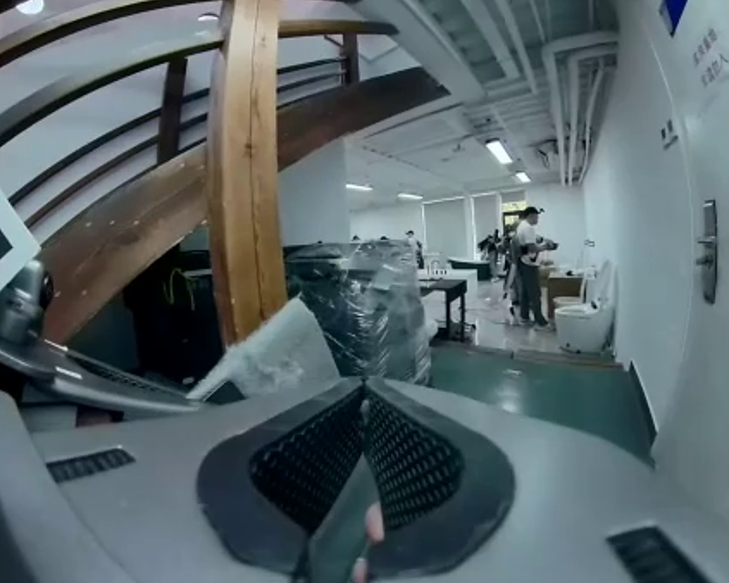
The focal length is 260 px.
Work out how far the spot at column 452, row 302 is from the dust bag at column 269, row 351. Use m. A straight line from the spot at column 452, row 302 to the dust bag at column 269, row 351 would be 2.77 meters long.
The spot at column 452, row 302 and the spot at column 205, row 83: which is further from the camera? Of the pair the spot at column 452, row 302 and the spot at column 205, row 83, the one farther out is the spot at column 452, row 302.
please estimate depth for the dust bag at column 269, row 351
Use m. The distance between the lens and the dust bag at column 269, row 351 is 0.17 meters.
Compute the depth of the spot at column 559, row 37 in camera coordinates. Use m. Relative to the camera, the spot at column 559, row 37 sits at a depth of 0.88 meters.
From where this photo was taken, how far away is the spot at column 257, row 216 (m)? The depth of the spot at column 257, row 216 is 0.58 meters.
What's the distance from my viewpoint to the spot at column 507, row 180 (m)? The distance between the lens and the spot at column 507, row 180 is 4.11 meters.
